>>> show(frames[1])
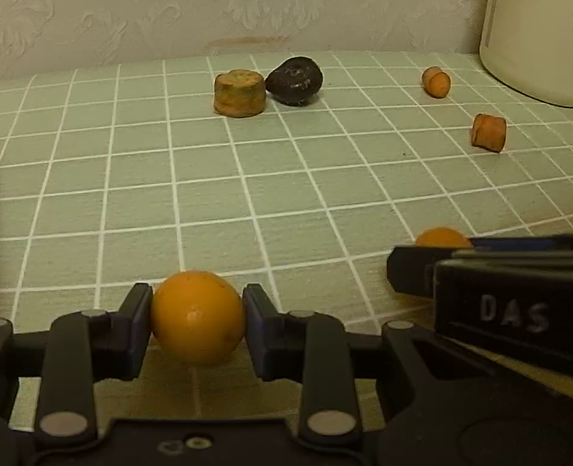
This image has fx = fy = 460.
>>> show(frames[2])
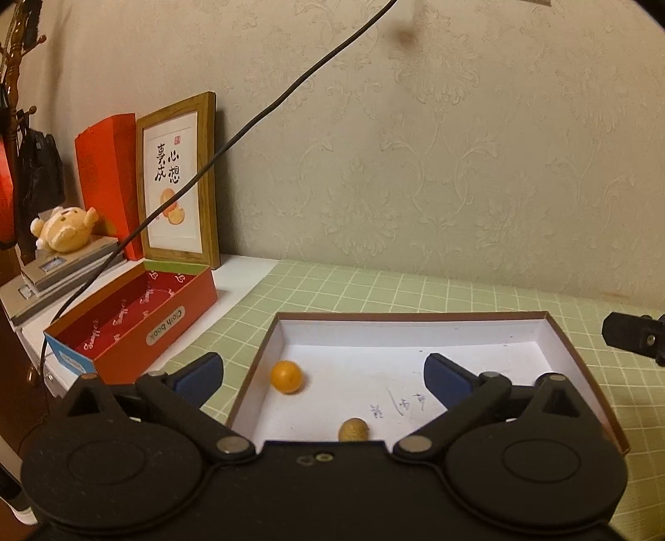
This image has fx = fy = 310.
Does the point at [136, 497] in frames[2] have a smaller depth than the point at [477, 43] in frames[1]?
yep

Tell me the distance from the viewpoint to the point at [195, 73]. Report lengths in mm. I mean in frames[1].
342 mm

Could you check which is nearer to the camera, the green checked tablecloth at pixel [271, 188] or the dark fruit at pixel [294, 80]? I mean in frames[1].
the green checked tablecloth

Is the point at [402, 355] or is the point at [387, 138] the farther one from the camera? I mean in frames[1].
the point at [387, 138]

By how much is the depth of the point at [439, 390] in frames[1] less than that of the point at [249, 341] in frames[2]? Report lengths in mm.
303 mm

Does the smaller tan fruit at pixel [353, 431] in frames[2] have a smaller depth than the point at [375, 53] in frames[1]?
yep

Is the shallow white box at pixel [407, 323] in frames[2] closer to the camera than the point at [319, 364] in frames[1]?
nope

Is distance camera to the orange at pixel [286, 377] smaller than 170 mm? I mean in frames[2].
nope

